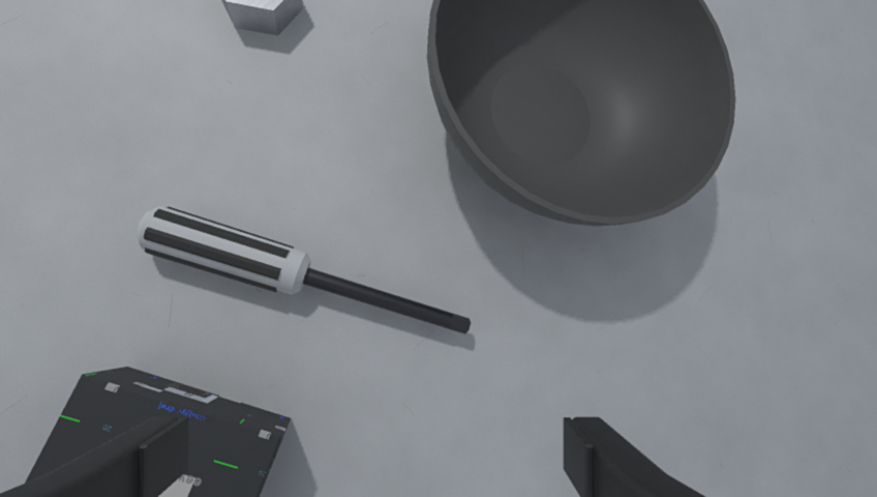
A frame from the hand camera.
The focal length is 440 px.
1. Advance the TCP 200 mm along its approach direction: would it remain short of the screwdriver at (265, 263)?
nope
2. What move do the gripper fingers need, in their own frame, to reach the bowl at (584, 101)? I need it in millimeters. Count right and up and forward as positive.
(109, 141, 161)
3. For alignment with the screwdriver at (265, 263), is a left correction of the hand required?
yep
